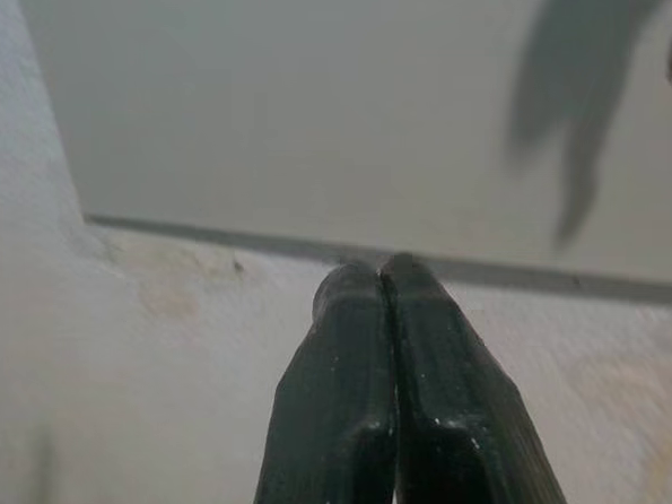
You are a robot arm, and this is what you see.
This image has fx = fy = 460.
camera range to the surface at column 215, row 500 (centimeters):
29.3
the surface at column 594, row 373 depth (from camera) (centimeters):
15.6
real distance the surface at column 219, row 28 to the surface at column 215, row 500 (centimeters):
27.4
